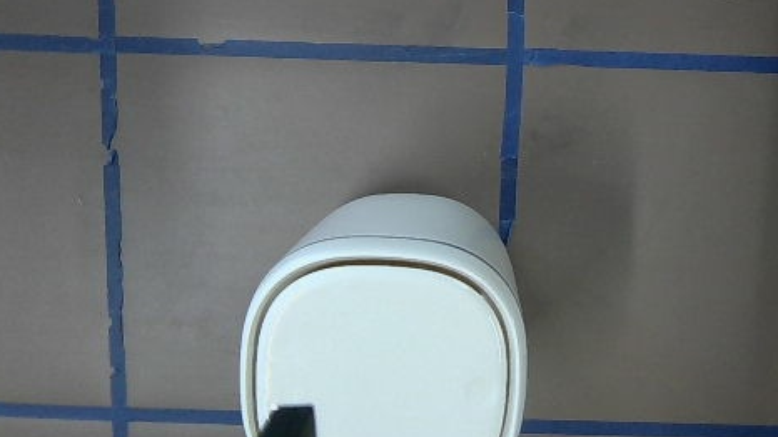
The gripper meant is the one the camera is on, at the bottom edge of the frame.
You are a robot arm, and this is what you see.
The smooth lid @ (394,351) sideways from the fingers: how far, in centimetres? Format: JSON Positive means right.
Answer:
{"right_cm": -5.5}
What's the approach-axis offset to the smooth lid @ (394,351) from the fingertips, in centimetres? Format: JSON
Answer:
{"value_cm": 18.2}
